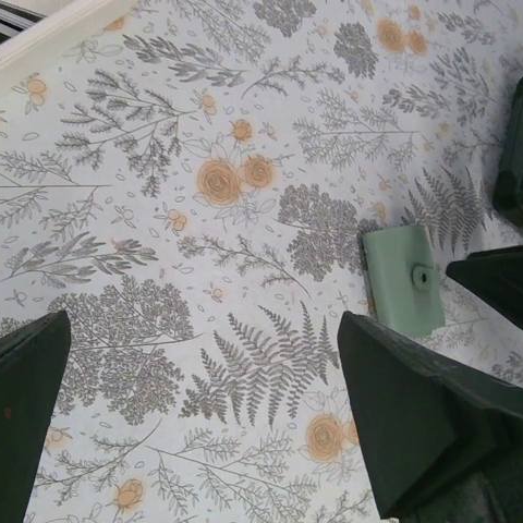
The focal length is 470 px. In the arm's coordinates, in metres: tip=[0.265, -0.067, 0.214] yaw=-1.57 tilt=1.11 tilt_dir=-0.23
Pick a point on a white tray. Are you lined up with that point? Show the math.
White tray: at (23, 55)
Where the gripper would land if lowered straight down: (87, 339)
Offset right in the picture ≈ -0.059 m
Offset up in the picture ≈ 0.179 m
Picture right, in the arm's axes = (cos(yaw), sin(yaw)) = (cos(-1.57), sin(-1.57)) = (0.001, -1.000)
Picture up, in the arm's axes = (-sin(yaw), cos(yaw)) = (1.000, 0.001)
Move = offset right * picture right + offset up * picture up = -0.059 * (0.001, -1.000) + 0.179 * (1.000, 0.001) = (0.179, 0.059) m
New position = tip + move = (0.265, -0.067) + (0.179, 0.059) = (0.444, -0.008) m
Distance to move = sqrt(0.179^2 + 0.059^2) = 0.188 m
Lined up (within 0.02 m)? 0.188 >= 0.02, so no
